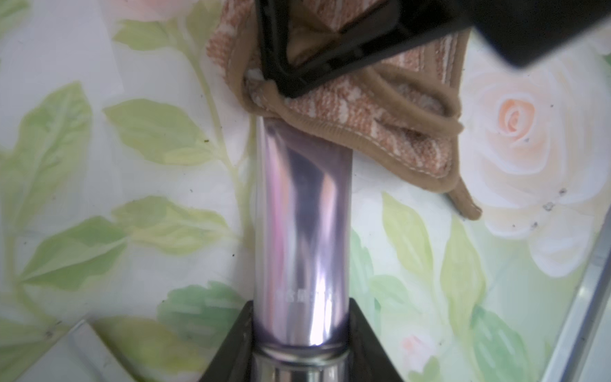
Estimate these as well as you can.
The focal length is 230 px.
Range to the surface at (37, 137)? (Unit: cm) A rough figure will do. It's roughly 9 cm from the lens.
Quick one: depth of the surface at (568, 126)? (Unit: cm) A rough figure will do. Close to 15 cm.
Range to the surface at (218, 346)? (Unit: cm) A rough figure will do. The surface at (218, 346) sits about 9 cm away.
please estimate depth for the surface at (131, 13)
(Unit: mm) Maybe 106 mm.
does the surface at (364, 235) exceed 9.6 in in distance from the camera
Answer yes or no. no
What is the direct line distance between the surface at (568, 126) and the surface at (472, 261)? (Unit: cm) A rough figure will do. ~11 cm
